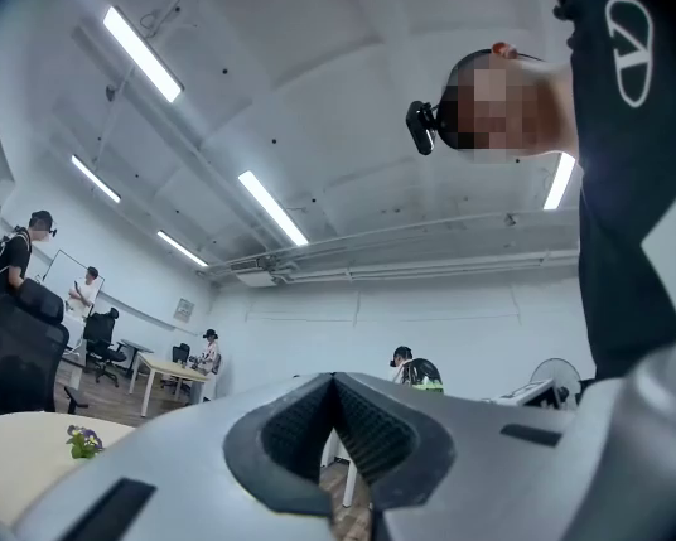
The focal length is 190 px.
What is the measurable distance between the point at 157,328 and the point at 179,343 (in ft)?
2.439

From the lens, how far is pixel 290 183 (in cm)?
285.6

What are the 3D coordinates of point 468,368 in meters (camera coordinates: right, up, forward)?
(1.906, -1.403, 2.260)

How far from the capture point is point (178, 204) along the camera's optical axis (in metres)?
3.085

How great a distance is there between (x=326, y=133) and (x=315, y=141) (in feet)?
0.610

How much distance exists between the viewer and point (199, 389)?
2.459m

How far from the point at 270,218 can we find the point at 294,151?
133.7cm

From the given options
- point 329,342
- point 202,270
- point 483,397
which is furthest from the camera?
point 202,270

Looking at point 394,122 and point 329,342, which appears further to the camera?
point 329,342

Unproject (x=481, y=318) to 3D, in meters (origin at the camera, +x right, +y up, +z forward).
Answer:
(2.239, -0.727, 2.531)

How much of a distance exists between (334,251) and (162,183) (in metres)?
3.671

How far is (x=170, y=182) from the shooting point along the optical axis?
8.606 feet

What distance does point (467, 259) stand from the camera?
2437mm

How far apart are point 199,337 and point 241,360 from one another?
6.418ft

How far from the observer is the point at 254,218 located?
3.312m

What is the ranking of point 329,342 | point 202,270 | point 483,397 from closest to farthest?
1. point 483,397
2. point 329,342
3. point 202,270

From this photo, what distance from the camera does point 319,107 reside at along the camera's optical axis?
1.921 m

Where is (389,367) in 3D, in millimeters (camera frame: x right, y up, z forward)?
(797, -1488, 2672)

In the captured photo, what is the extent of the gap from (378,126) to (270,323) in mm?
3970

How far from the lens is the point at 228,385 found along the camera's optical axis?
3290mm

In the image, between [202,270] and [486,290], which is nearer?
[486,290]

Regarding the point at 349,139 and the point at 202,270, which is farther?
the point at 202,270

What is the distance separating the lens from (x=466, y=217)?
7.354ft
